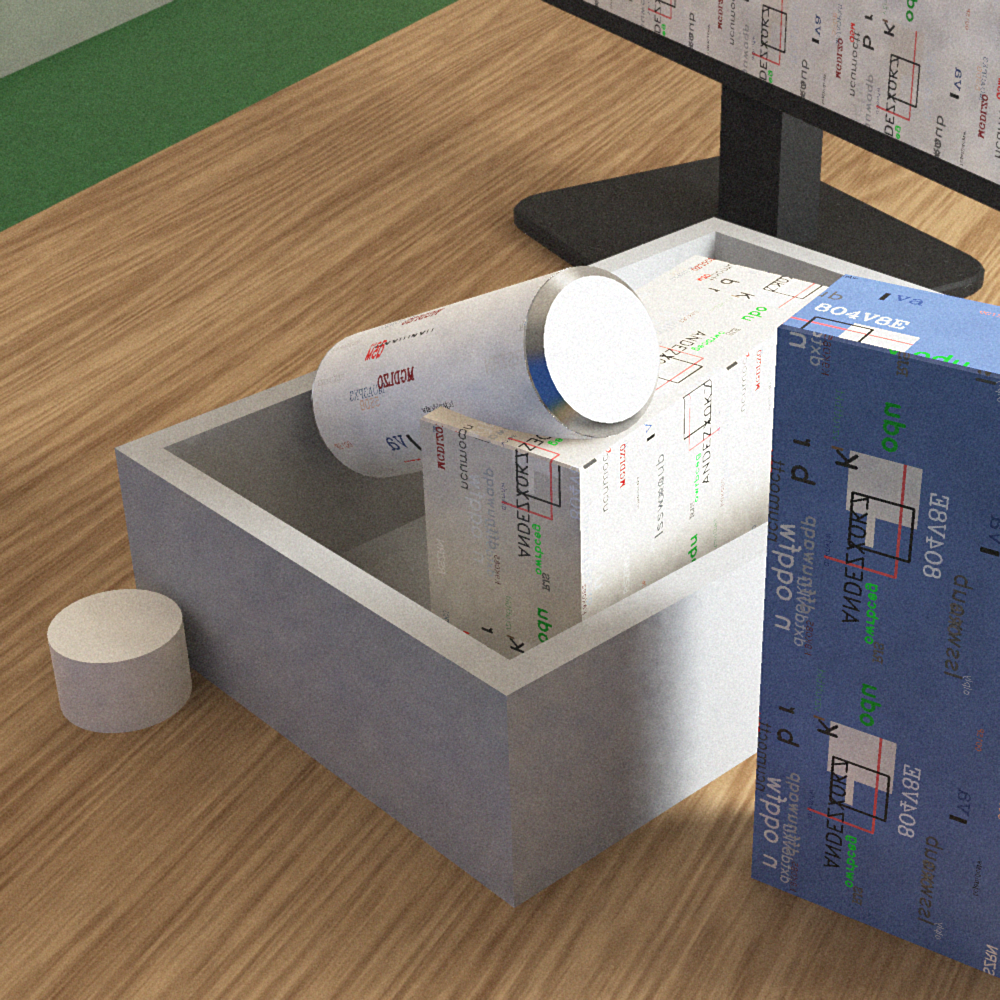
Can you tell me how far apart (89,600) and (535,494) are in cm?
16.9

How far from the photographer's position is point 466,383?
1.862 feet

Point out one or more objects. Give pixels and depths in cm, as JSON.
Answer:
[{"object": "can", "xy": [492, 369], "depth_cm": 55.6}, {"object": "cylinder", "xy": [120, 660], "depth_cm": 59.0}]

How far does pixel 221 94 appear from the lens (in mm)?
4181

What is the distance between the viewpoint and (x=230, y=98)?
4.15m

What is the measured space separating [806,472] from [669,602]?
81 millimetres

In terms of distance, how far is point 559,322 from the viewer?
21.46 inches

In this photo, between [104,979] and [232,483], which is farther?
[232,483]

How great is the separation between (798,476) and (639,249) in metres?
0.32

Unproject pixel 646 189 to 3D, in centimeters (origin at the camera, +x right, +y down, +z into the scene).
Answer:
(8.1, -17.2, 100.8)

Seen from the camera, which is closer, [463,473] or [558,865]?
[558,865]

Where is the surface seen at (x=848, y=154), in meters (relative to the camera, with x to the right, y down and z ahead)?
(0.206, -0.205, 1.077)

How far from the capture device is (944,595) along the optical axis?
0.45 m

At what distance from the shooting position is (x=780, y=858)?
1.708ft

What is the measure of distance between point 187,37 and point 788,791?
4.38 meters

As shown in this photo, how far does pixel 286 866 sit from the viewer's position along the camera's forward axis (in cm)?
54.3

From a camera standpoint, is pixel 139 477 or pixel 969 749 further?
pixel 139 477

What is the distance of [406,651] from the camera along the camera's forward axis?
51.9cm
